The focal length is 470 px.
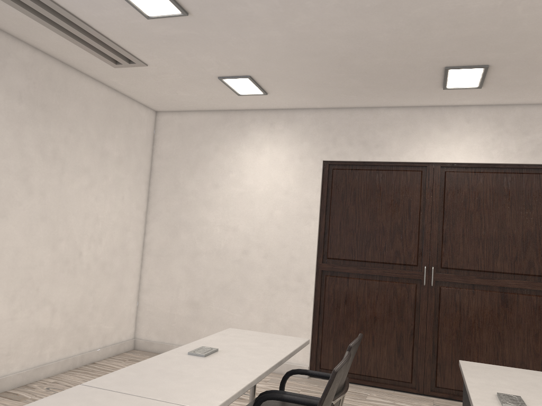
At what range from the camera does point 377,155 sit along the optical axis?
499 centimetres

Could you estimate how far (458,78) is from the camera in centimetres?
402

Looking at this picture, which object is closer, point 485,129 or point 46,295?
point 46,295

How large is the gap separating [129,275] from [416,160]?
349 cm

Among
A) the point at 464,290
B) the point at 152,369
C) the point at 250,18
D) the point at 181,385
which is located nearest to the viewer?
the point at 181,385

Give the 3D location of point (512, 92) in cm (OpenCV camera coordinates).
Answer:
(221, -101, 430)

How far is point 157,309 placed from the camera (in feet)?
18.4

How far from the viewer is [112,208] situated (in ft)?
17.0

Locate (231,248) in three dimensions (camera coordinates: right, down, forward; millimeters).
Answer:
(-454, 525, 5401)

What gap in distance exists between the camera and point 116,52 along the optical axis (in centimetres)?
408

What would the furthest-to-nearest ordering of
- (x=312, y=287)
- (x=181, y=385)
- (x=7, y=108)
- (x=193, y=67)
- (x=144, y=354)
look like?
(x=144, y=354)
(x=312, y=287)
(x=193, y=67)
(x=7, y=108)
(x=181, y=385)

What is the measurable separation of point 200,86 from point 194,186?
4.29 ft

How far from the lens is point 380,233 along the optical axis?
16.2 ft

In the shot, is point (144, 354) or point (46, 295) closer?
point (46, 295)

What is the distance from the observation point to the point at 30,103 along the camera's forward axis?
4.06 m

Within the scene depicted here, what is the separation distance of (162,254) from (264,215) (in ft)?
4.53

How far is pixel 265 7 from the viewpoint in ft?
10.1

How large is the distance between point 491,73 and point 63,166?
12.8 feet

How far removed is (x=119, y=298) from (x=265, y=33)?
136 inches

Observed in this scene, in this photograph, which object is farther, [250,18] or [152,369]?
[250,18]

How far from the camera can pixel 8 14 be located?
345 cm

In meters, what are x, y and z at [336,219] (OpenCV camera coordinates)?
(0.72, 0.17, 5.10)

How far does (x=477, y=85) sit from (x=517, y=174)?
106cm
